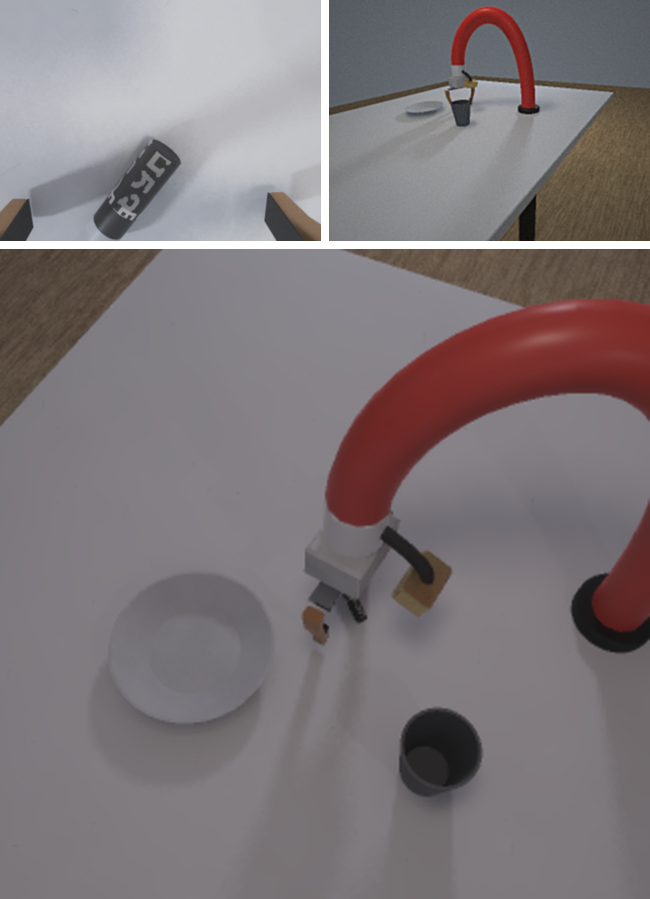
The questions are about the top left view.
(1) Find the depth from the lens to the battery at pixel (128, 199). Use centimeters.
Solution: 10.5 centimeters.
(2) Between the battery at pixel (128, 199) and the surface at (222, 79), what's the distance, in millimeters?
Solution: 56 millimeters.
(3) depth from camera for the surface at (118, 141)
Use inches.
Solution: 4.4 inches.
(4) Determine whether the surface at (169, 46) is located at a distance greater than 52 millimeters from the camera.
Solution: Yes.
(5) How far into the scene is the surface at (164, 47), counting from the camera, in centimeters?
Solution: 10.4 centimeters.
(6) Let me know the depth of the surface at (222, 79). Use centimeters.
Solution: 10.9 centimeters.
